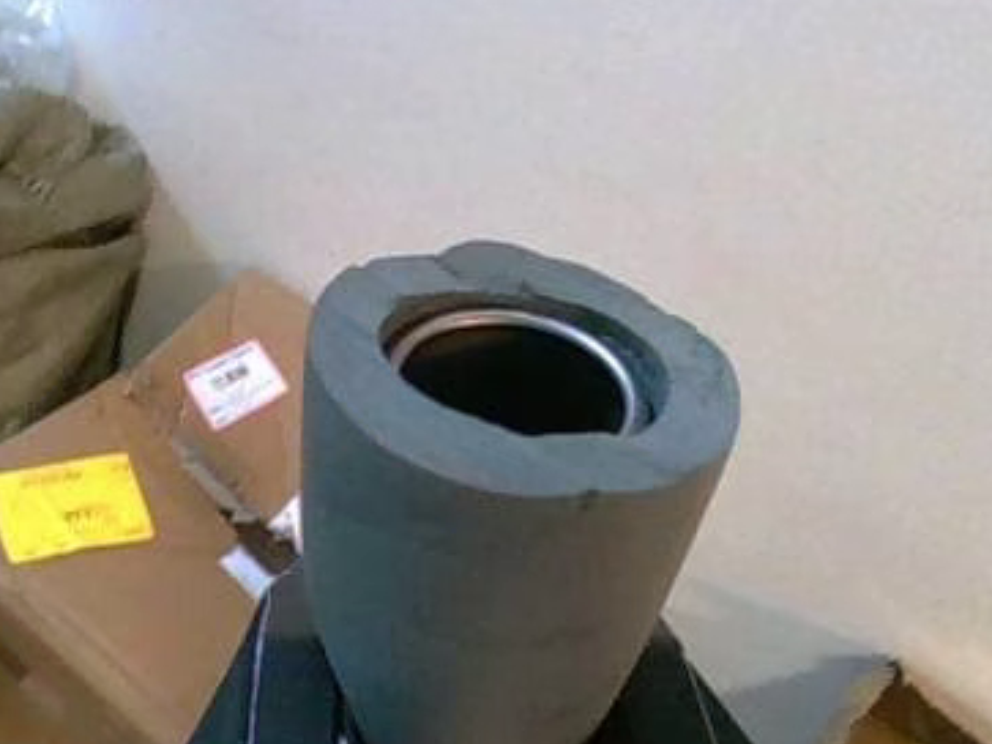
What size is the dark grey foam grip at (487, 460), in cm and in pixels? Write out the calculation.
Physical size ~ 3.6 cm
Endpoints: (369, 742), (570, 265)
Size in the image = sqrt((570 - 369)**2 + (742 - 265)**2) = 518 px
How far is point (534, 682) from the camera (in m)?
0.067
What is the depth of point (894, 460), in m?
0.612
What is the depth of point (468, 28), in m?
0.612
